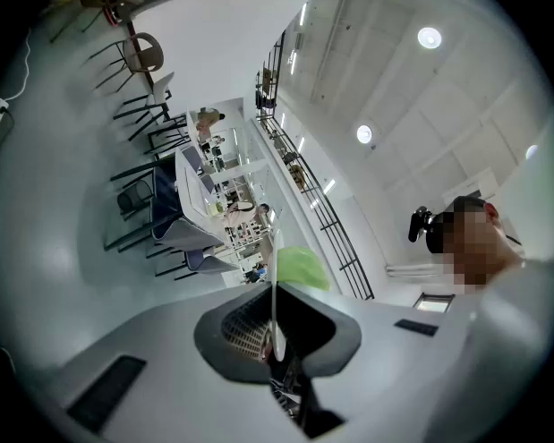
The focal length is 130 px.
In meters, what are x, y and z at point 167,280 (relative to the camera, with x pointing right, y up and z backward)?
(-1.189, -0.660, -1.174)

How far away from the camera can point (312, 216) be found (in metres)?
3.78

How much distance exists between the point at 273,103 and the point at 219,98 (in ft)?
9.98

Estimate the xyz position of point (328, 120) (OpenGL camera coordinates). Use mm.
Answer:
(1976, 3854, -4263)

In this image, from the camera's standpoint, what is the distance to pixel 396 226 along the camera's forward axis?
11.648 feet

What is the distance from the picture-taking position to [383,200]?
3687 mm

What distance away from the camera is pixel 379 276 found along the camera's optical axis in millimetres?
3660

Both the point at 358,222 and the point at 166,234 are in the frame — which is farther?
the point at 358,222

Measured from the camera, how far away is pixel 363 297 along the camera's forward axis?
3.37 metres

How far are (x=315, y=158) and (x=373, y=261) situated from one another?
4.29 m

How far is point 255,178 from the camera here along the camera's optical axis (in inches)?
181.15

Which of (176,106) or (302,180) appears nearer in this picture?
(176,106)

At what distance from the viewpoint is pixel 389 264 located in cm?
385.5

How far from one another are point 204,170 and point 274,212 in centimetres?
326.2

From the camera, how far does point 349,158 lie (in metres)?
4.21

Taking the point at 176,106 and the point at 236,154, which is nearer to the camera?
the point at 176,106

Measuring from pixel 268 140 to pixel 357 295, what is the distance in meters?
5.82

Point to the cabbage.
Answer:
(303, 267)

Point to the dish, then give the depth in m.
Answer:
[275, 295], 0.098 m
